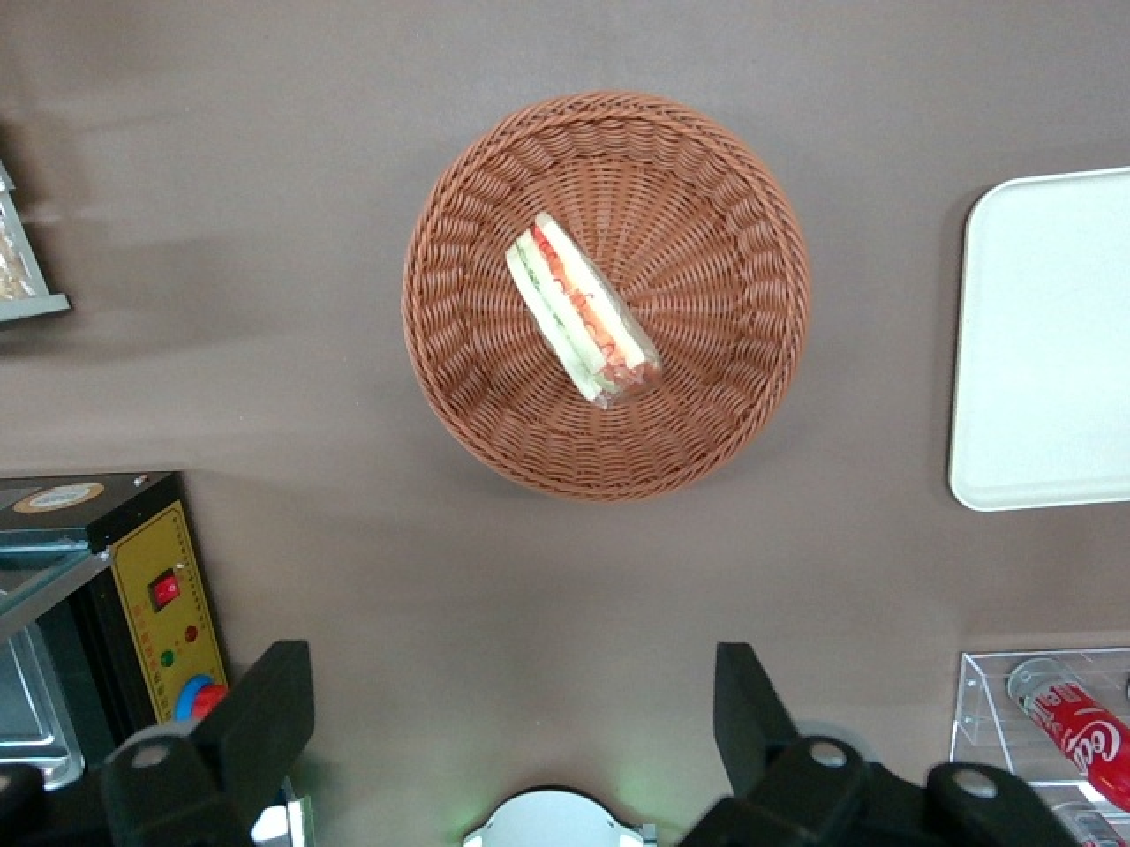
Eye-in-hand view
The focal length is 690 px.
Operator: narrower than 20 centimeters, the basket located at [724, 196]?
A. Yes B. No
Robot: B. No
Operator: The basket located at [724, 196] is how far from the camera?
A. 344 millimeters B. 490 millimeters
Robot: B. 490 millimeters
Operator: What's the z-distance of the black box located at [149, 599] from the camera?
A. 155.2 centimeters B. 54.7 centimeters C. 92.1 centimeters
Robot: B. 54.7 centimeters
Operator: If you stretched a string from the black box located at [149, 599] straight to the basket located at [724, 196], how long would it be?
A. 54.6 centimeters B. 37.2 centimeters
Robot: A. 54.6 centimeters
